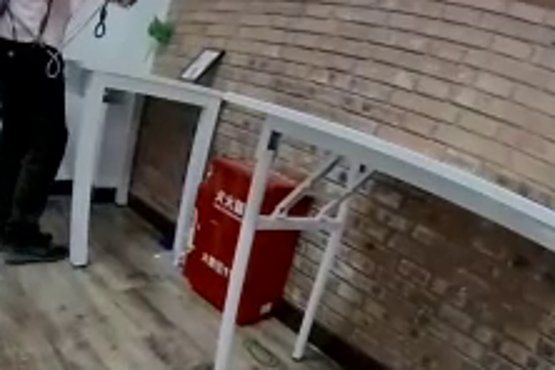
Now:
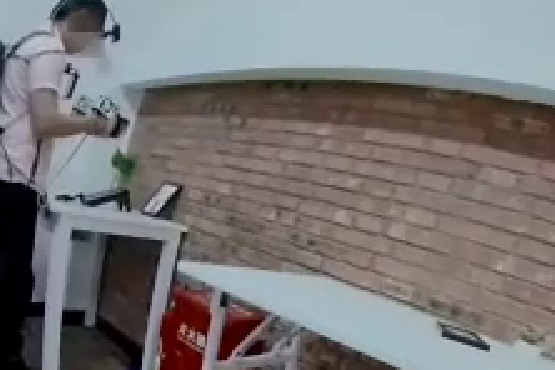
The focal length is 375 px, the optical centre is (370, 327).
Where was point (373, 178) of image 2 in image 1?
[442, 40]
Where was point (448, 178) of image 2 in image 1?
[528, 45]
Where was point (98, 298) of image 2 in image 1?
[130, 174]
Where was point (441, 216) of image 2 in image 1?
[516, 84]
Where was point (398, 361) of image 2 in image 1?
[488, 189]
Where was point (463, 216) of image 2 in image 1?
[542, 87]
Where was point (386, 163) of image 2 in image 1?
[458, 24]
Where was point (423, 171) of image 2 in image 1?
[500, 35]
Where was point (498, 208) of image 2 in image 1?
out of view
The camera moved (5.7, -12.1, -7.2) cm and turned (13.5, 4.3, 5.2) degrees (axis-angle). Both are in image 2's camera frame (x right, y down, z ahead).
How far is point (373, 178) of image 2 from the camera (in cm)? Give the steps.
Same point in image 1: (442, 40)
Lens distortion: too large to triangulate
Estimated depth ≈ 118.0 cm
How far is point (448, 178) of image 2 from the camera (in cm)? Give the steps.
Same point in image 1: (528, 45)
Lens distortion: too large to triangulate
Estimated depth ≈ 107.3 cm
